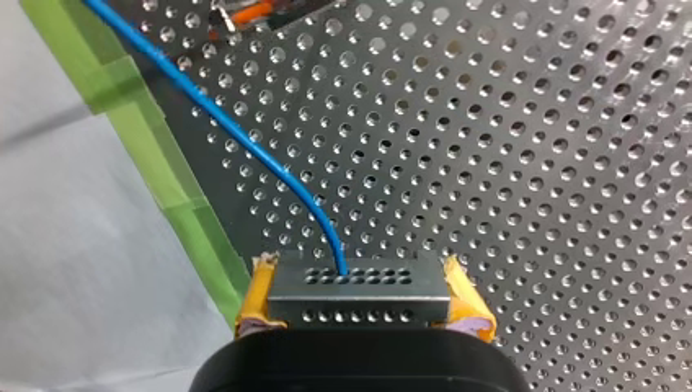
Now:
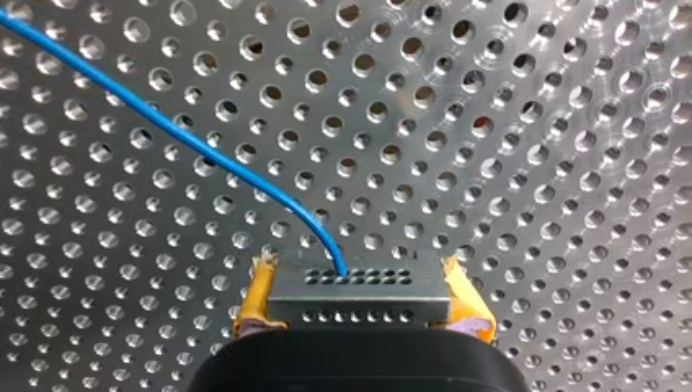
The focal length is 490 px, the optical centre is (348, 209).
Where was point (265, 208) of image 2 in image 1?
[513, 229]
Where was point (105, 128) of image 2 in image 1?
[413, 182]
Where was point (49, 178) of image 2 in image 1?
[372, 214]
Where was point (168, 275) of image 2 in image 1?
hidden
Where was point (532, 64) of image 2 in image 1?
out of view
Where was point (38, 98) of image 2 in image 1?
[375, 166]
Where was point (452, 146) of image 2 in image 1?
[656, 182]
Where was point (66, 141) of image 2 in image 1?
[386, 191]
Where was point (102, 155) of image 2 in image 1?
[406, 199]
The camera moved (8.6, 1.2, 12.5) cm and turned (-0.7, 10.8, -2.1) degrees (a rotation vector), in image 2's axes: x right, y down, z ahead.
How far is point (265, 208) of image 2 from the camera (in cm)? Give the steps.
Match in image 1: (513, 229)
Lens distortion: small
Corrected for the turn = (513, 229) rotated by (0.7, -10.8, 2.1) degrees = (414, 226)
Shift in x = 414 − 265 = 149 px
Pixels from centre = 414 − 348 = 66 px
Depth = (focal length × move right − pixels from centre × move ahead) / shift = (490 × 8.6 − 66 × 12.5) / 149 = (4214 − 825) / 149 = 3389 / 149 = 22.7 cm
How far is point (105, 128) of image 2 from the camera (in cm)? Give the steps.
Match in image 1: (413, 182)
Lens distortion: small
Corrected for the turn = (413, 182) rotated by (0.7, -10.8, 2.1) degrees = (321, 177)
Shift in x = 321 − 105 = 216 px
Pixels from centre = 321 − 348 = -27 px
Depth = (focal length × move right − pixels from centre × move ahead) / shift = (490 × 8.6 − (-27) × 12.5) / 216 = (4214 − (-337.5)) / 216 = 4551.5 / 216 = 21.1 cm
